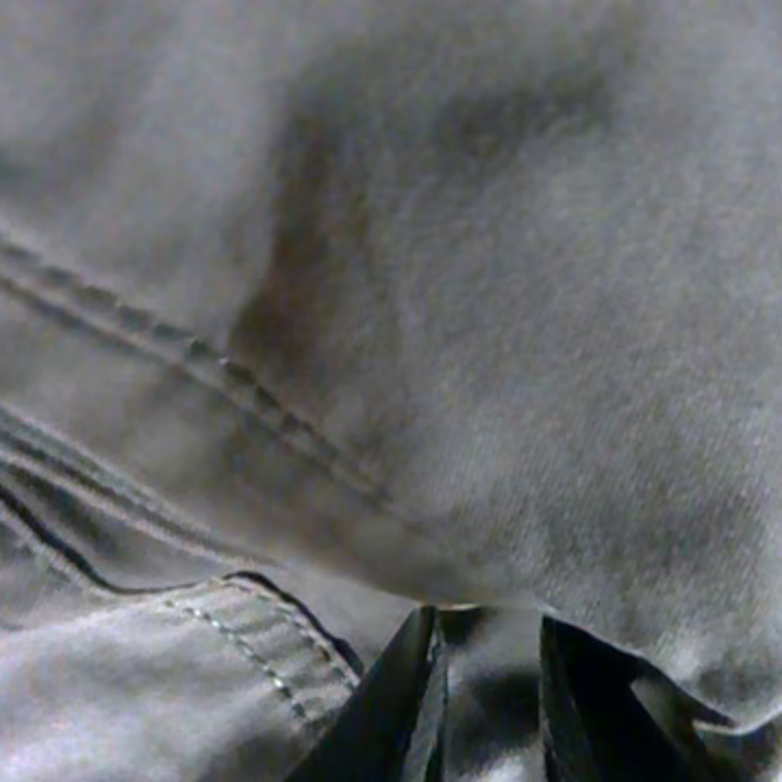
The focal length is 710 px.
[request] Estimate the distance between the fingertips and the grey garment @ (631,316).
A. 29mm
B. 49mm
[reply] B.
